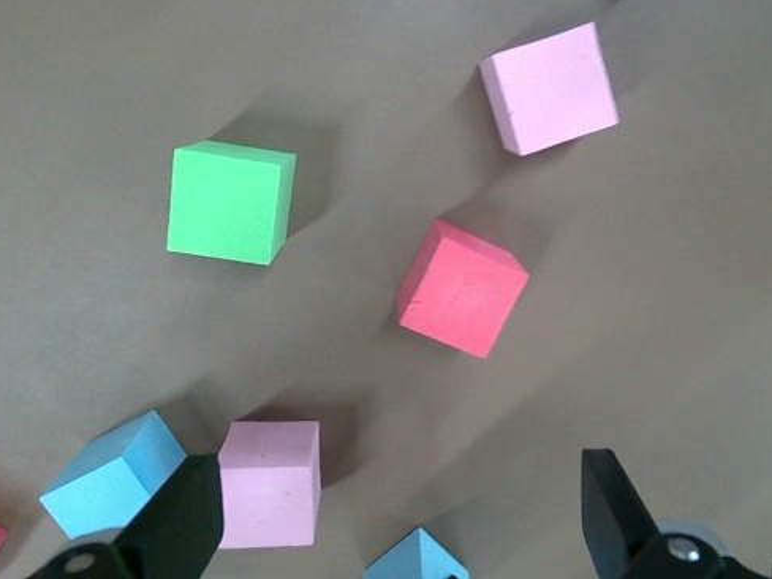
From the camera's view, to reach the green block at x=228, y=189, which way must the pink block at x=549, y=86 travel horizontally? Left.
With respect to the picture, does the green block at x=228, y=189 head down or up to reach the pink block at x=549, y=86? Up.
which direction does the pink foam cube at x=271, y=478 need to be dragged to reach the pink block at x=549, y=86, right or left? Right.
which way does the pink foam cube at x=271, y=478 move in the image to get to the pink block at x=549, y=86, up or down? Up.
